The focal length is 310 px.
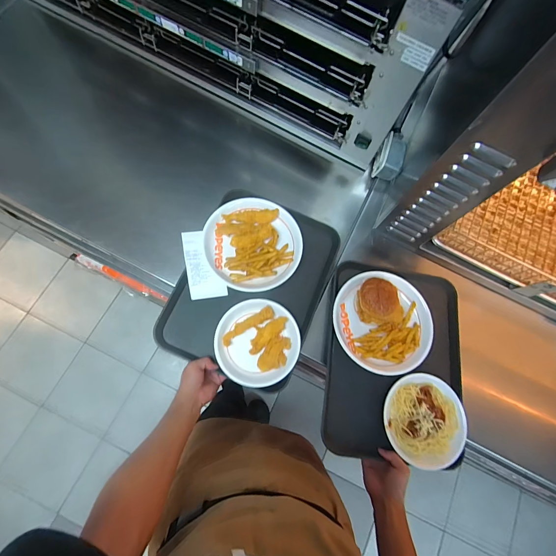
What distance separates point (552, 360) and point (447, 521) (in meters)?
0.941

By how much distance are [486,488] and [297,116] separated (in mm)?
1696

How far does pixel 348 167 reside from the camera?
2.678ft

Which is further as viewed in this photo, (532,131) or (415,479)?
(415,479)

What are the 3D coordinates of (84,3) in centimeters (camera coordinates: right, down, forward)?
(-48.2, -68.2, 76.2)

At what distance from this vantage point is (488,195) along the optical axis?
511mm

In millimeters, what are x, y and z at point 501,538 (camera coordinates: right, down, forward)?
(968, 1127, 1324)

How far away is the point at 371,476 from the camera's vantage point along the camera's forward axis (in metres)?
0.584

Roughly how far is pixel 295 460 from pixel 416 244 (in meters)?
0.533

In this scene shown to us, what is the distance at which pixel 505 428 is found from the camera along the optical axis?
1200mm

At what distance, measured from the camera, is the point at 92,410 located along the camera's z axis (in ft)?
4.365

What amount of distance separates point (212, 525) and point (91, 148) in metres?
1.250

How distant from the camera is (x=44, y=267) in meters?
1.403

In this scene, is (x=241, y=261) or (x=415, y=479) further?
(x=415, y=479)

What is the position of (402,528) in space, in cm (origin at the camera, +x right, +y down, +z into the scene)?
(20.9, 42.0, 51.4)

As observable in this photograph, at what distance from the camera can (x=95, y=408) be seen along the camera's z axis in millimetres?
1333

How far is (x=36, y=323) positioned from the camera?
52.88 inches

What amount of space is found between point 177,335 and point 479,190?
62.9 centimetres

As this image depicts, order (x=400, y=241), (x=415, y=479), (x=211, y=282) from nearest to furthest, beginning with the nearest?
(x=211, y=282)
(x=400, y=241)
(x=415, y=479)

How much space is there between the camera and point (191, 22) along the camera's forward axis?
2.159 feet

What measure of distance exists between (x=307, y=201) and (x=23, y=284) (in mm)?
1339

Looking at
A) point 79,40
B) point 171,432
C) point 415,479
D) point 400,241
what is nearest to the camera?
point 171,432

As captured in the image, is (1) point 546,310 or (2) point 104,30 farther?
(2) point 104,30
